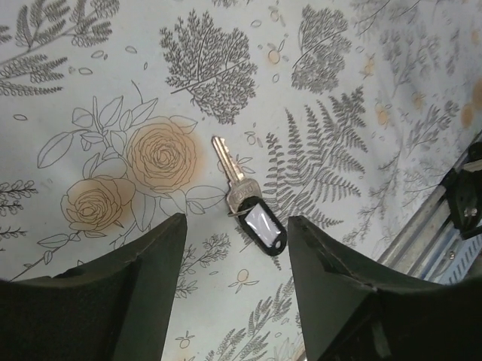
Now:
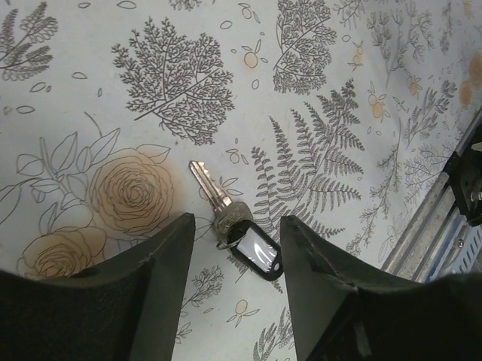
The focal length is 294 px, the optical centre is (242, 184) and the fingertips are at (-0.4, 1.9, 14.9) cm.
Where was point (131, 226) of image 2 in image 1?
[157, 184]
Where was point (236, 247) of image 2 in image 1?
[244, 218]
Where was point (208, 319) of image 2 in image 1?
[213, 281]
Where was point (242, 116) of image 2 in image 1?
[261, 104]
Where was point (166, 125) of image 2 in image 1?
[196, 101]
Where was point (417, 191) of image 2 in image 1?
[414, 199]
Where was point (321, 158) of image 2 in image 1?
[327, 152]
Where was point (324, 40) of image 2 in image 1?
[339, 48]
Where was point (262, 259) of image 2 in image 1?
[266, 235]
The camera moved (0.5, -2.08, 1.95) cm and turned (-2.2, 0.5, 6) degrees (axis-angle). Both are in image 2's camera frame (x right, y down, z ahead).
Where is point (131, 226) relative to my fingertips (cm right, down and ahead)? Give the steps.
Match in image 1: (157, 184)
Lens distortion: small
Without the rotation = (157, 184) rotated by (2.2, -0.5, -6) degrees = (154, 182)
Shift in y = 182 - 226 = -44 px
Pixels from centre = 182 - 184 = -2 px
Depth = (focal length * move down - pixels from centre * move ahead) / shift = (294 * (-2.08) - (-2) * 1.95) / (-44) = (-611.52 - (-3.9)) / (-44) = -607.62 / (-44) = 13.8 cm
Right of the camera = (x - centre x) * depth / focal length = (131 - 242) * 13.8 / 294 = -5.2 cm
Down from the camera = (y - centre y) * depth / focal length = (226 - 184) * 13.8 / 294 = 2.0 cm
From the fingertips = (right, down, depth) - fingertips = (-5.2, 2.0, 13.8) - (-0.4, 1.9, 14.9) = (-4.8, 0.1, -1.1) cm
Between the fingers? maybe
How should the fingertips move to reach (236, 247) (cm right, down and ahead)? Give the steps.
Match in image 1: (244, 218)
Lens distortion: small
Without the rotation = (244, 218) rotated by (2.2, -0.5, -6) degrees = (244, 206)
Shift in y = 206 - 247 = -41 px
Pixels from centre = 206 - 184 = 22 px
Depth = (focal length * move down - pixels from centre * move ahead) / shift = (294 * (-2.08) - 22 * 1.95) / (-41) = (-611.52 - 42.9) / (-41) = -654.42 / (-41) = 16.0 cm
Right of the camera = (x - centre x) * depth / focal length = (236 - 242) * 16.0 / 294 = -0.3 cm
Down from the camera = (y - centre y) * depth / focal length = (247 - 184) * 16.0 / 294 = 3.4 cm
From the fingertips = (right, down, depth) - fingertips = (-0.3, 3.4, 16.0) - (-0.4, 1.9, 14.9) = (0.1, 1.5, 1.1) cm
Between the fingers? no
